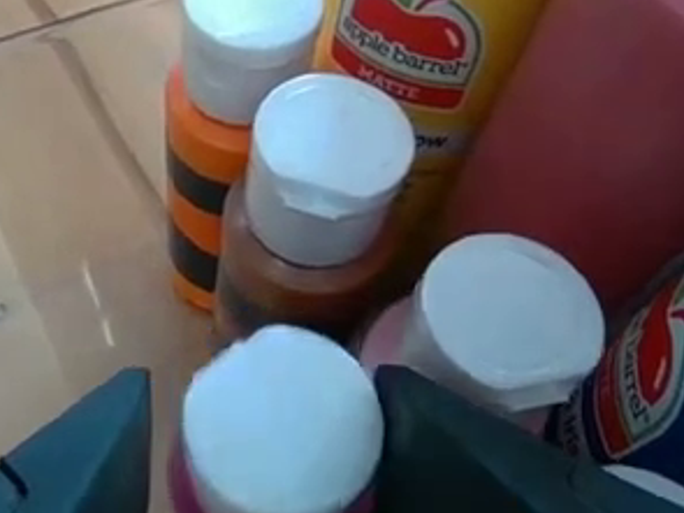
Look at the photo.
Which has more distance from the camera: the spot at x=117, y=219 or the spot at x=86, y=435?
the spot at x=117, y=219
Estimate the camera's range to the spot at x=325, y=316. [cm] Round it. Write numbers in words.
fifteen centimetres
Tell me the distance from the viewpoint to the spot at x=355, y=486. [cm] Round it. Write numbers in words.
nine centimetres
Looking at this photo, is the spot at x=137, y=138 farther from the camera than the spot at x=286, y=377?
yes
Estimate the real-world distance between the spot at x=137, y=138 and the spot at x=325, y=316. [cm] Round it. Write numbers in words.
thirteen centimetres
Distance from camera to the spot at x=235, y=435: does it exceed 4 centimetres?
yes
